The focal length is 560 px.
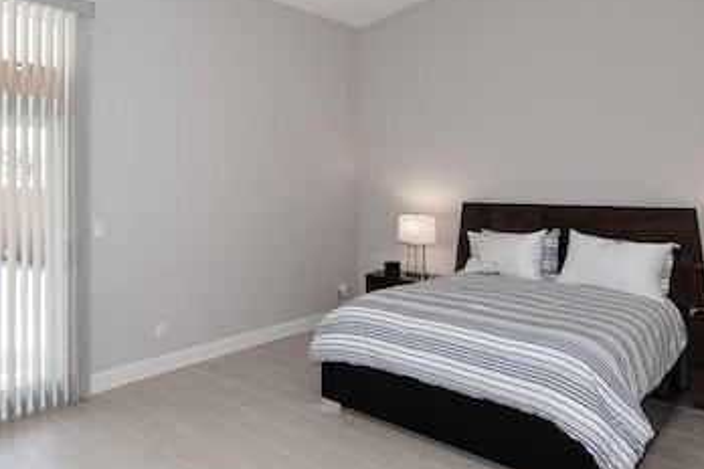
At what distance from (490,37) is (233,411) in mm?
3953

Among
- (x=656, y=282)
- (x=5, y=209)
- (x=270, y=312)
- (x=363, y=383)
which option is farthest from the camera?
(x=270, y=312)

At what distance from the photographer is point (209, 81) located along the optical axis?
4.35 m

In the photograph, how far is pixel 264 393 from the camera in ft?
13.1

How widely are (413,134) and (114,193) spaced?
3.17m

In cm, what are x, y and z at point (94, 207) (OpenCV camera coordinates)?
(-177, -18, 358)

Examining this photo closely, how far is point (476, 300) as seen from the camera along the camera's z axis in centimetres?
393

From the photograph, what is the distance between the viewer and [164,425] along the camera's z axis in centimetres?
337

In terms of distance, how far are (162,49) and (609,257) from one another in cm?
362

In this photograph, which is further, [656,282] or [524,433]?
[656,282]

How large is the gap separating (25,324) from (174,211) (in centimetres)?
138

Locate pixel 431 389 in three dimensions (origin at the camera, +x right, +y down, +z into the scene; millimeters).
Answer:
(403, 844, 3391)

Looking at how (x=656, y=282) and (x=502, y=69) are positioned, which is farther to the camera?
(x=502, y=69)

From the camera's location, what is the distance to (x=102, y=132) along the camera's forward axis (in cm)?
358

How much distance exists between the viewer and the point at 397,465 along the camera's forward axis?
3.17 meters

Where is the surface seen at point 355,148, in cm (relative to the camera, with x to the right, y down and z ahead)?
(-1, -95, 613)

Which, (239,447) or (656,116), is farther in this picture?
(656,116)

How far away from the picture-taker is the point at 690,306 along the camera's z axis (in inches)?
184

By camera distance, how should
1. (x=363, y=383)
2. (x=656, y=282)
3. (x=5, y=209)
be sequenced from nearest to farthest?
(x=5, y=209) → (x=363, y=383) → (x=656, y=282)

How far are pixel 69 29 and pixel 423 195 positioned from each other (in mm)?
3674

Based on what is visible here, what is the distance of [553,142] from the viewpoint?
517 centimetres

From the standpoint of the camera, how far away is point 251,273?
16.3 feet

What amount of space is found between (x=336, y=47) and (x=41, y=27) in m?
3.24
